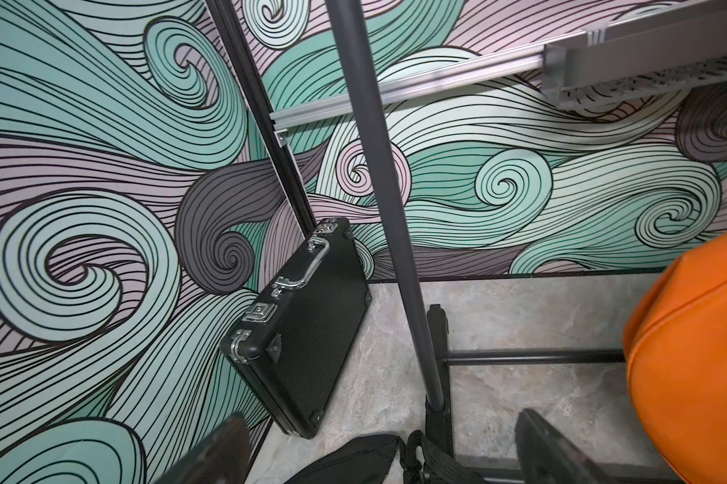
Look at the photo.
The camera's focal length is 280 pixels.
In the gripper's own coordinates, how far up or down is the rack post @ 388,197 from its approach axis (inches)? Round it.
1 inch up
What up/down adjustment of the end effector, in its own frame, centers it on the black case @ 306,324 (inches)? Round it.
7 inches down
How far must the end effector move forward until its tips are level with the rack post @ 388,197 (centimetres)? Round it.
approximately 17 centimetres
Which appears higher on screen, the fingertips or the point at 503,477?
the fingertips
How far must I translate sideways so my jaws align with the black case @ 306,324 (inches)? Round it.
4 inches to the left
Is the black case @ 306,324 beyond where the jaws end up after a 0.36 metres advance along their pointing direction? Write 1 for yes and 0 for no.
0
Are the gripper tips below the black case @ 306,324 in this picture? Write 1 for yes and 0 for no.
1
